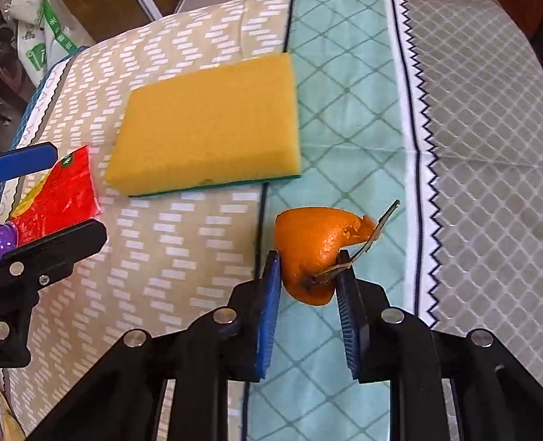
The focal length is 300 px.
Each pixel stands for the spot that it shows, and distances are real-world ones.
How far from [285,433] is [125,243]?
15.1 cm

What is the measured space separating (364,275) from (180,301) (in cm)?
10.4

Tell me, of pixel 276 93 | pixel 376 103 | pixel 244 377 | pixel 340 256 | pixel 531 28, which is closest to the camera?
pixel 244 377

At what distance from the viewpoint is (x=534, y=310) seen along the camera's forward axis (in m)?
0.110

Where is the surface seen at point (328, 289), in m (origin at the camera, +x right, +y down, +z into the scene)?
(0.021, 0.026, 0.109)

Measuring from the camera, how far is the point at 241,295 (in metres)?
0.092

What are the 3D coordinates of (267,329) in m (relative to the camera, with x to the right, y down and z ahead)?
(-0.002, 0.031, 0.081)

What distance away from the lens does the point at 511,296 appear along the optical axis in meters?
0.117

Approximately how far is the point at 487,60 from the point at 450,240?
0.142 metres

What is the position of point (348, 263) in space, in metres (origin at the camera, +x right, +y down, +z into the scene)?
(0.028, 0.016, 0.109)

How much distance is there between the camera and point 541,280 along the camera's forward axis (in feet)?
0.366

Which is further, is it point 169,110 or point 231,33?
point 231,33

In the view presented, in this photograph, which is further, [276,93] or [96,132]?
[96,132]

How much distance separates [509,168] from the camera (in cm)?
13.0

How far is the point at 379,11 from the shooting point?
0.584 ft

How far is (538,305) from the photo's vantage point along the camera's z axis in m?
0.109

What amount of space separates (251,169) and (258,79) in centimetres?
5.0

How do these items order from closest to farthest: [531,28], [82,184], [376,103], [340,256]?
[340,256] → [376,103] → [82,184] → [531,28]

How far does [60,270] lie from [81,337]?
0.116 m

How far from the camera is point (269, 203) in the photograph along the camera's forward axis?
163mm

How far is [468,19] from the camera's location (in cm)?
15.9

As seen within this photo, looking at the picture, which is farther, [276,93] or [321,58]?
[321,58]

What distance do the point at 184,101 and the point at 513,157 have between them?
19.8 cm
